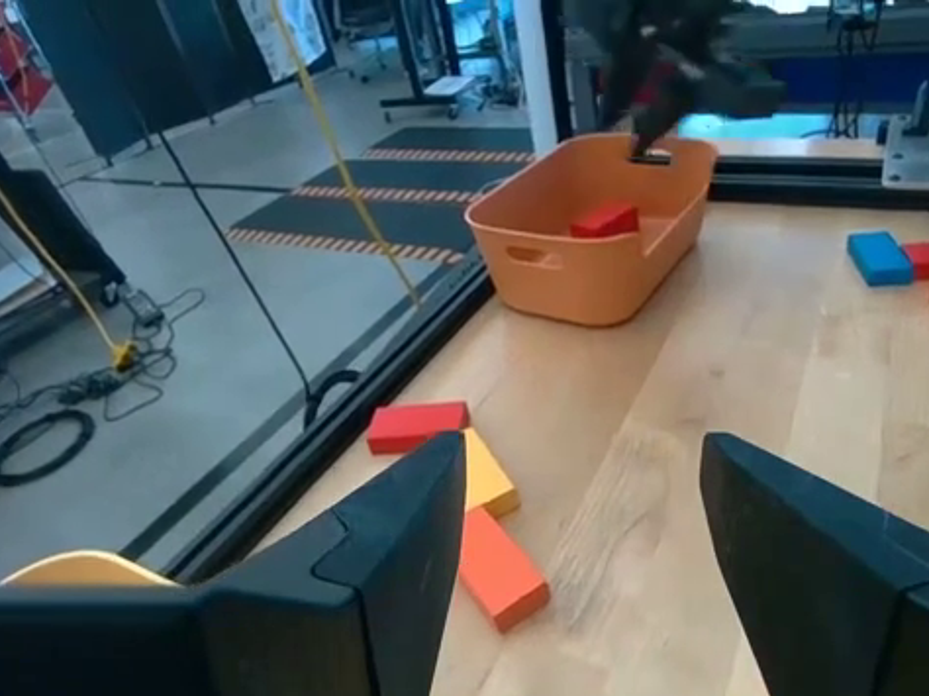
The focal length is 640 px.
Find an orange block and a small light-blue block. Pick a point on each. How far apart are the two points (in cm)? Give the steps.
Orange block: at (506, 585), depth ≈ 29.0 cm
Small light-blue block: at (884, 265), depth ≈ 45.7 cm
Gap in the image plane ≈ 31.8 cm
Depth gap = 45.7 − 29.0 = 16.7 cm
Total distance = √(gap in the image plane² + depth gap²) = √(31.8² + 16.7²) = 35.9 cm
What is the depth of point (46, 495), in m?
1.694
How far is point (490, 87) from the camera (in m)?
4.114
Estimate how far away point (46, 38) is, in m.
3.898
